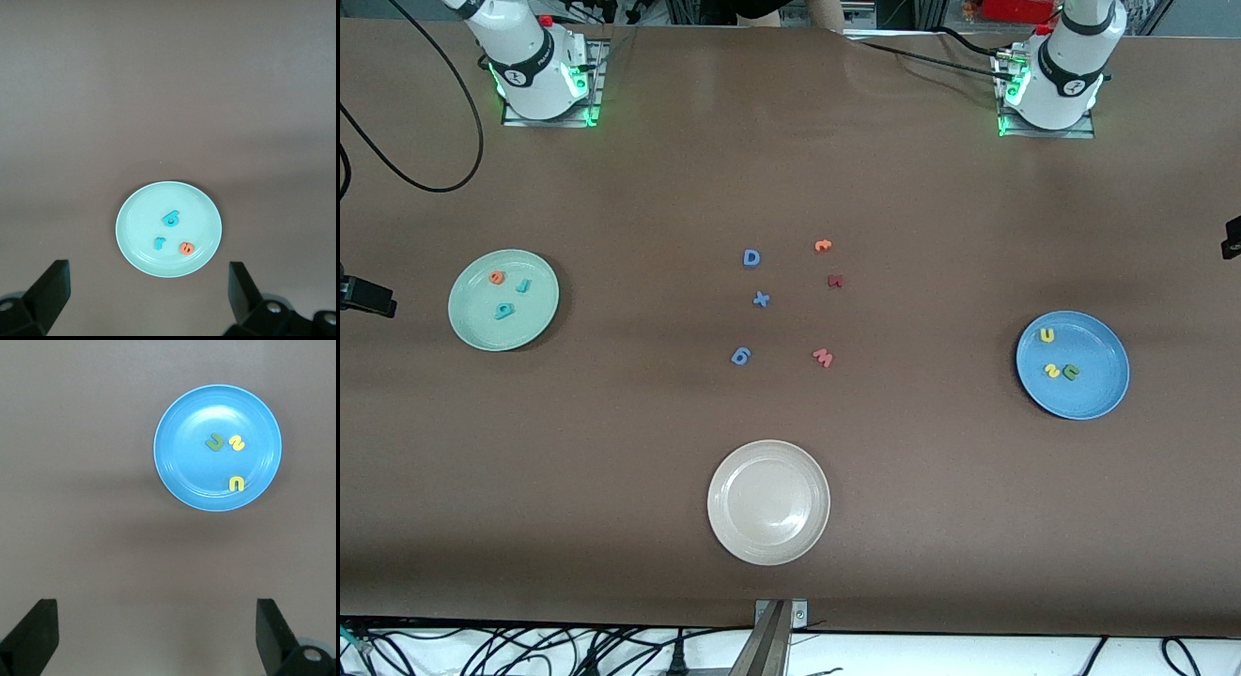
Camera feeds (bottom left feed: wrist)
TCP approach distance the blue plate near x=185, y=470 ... 0.39m.
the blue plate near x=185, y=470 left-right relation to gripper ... Right.
